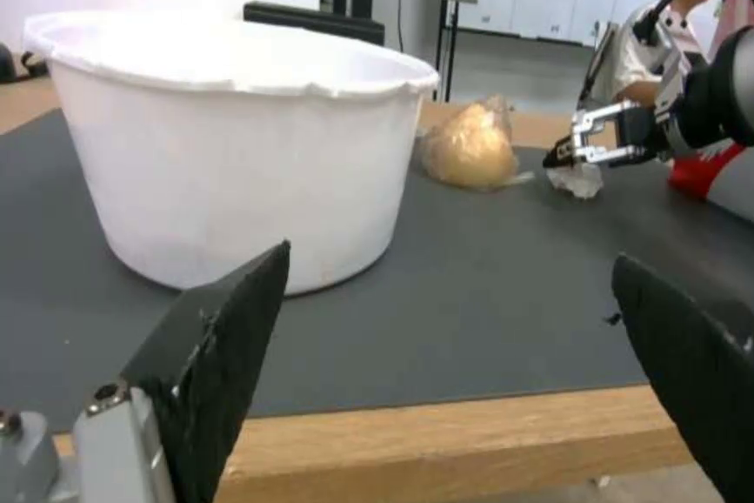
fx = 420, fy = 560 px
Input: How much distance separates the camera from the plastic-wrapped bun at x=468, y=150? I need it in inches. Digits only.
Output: 16.2
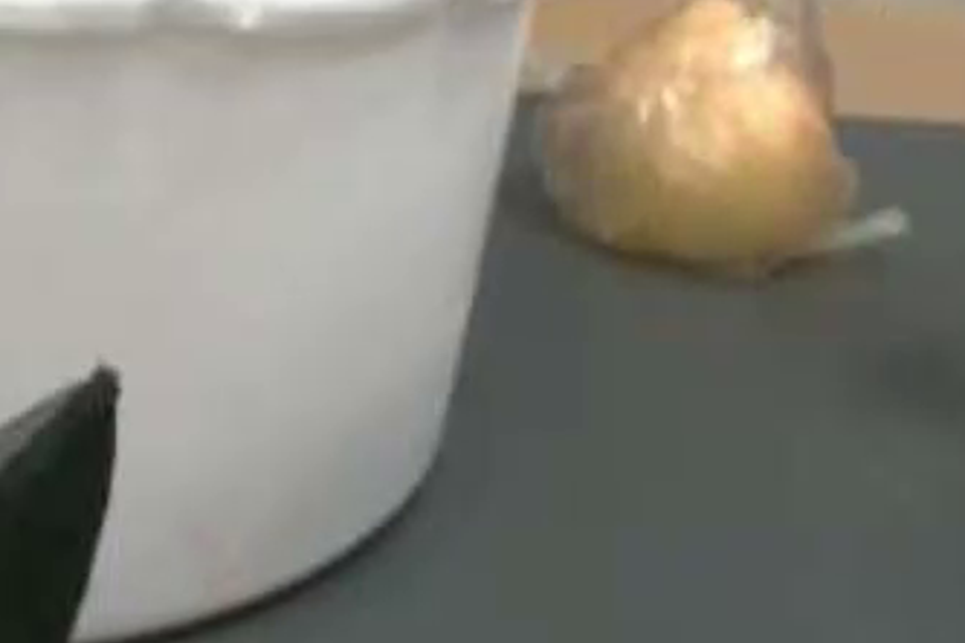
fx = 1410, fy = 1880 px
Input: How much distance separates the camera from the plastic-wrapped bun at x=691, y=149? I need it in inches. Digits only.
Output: 16.6
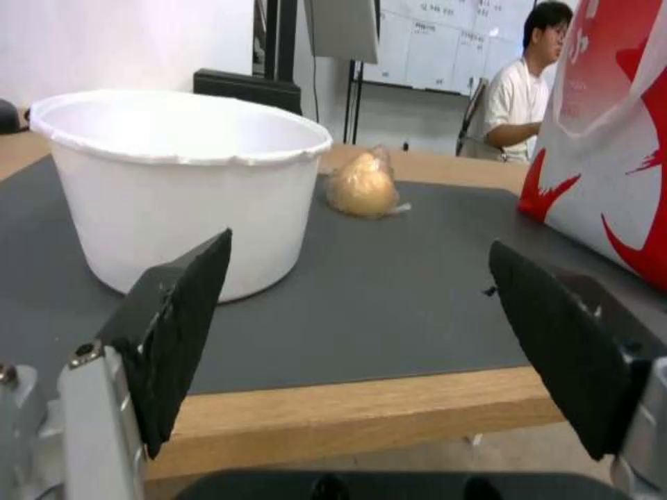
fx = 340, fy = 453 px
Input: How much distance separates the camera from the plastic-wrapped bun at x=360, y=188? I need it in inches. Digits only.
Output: 17.2
